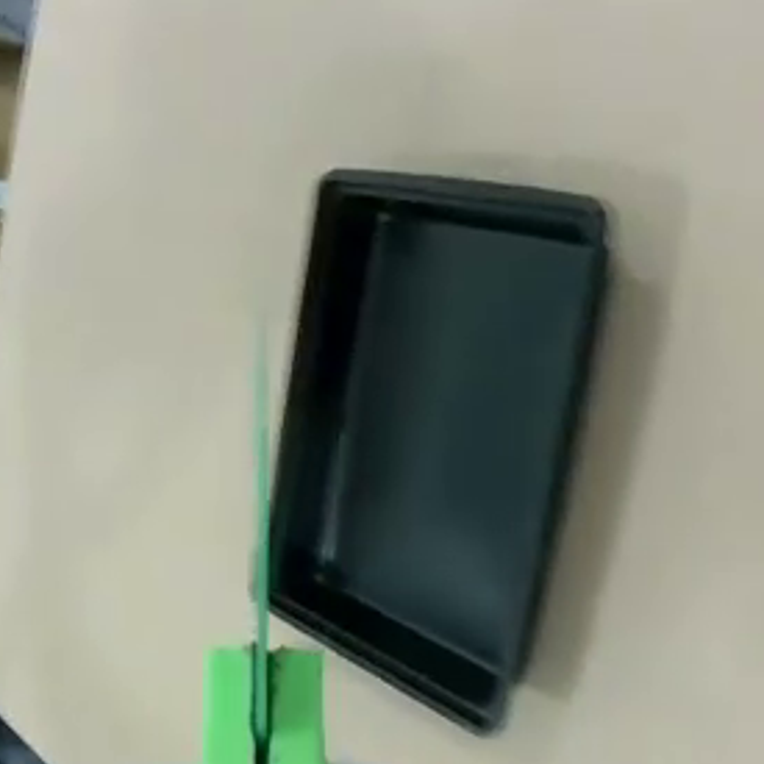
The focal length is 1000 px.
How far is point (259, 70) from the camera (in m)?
0.471
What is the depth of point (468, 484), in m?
0.378
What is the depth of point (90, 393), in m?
0.589
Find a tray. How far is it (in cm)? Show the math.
Position in the image: (448, 320)
Opposite edges: (390, 682), (469, 182)
Apparent size = √((469 - 390)² + (682 - 182)²) = 506 px
True size ≈ 19.0 cm
Distance from the camera = focal length × true size / apparent size = 1000 × 19.0 / 506 = 37.5 cm
